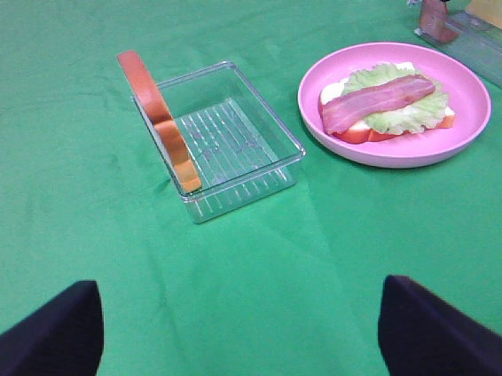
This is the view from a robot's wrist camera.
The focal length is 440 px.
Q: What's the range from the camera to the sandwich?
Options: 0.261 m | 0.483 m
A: 0.483 m
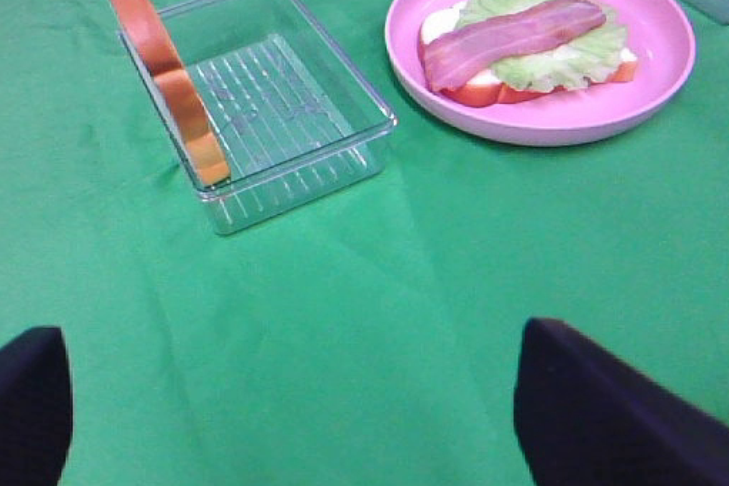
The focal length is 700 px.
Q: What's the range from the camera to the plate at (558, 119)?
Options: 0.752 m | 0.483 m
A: 0.483 m
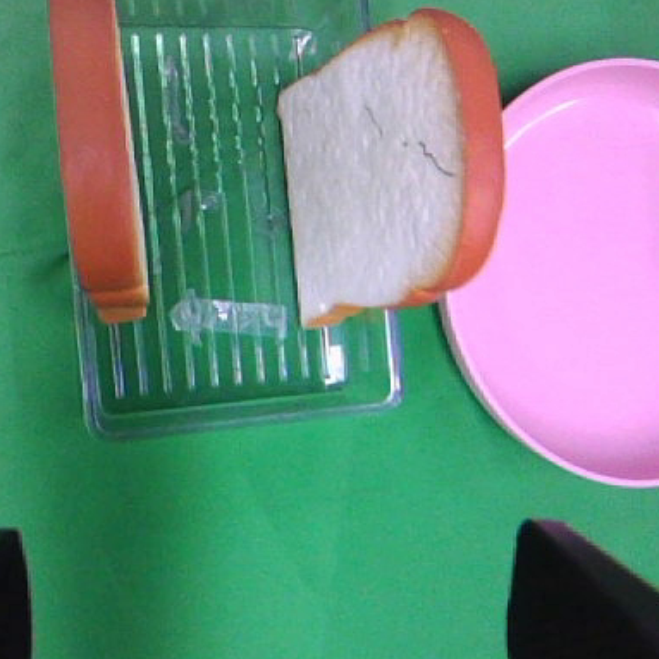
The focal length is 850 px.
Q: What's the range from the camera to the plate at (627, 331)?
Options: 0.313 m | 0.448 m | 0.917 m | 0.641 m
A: 0.448 m
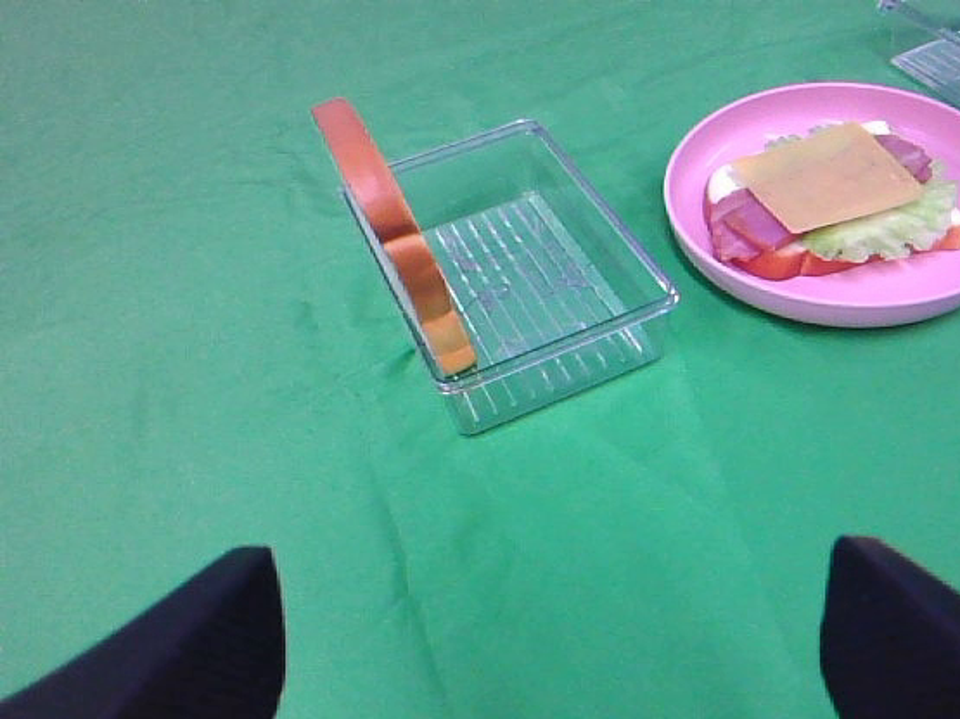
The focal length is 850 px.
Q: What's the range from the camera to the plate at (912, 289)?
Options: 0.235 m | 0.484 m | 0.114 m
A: 0.484 m
